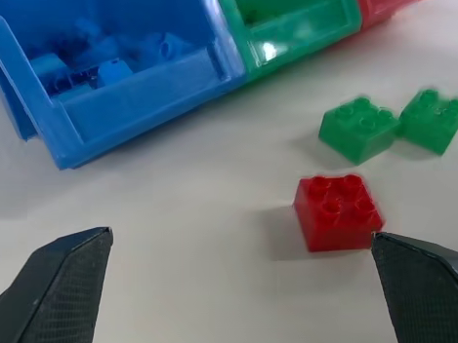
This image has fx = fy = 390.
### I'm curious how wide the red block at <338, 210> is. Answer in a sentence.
A grasp on the red block at <338, 210> requires a jaw opening of about 3.9 cm.

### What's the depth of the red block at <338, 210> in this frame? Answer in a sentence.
The distance between the lens and the red block at <338, 210> is 17.5 cm.

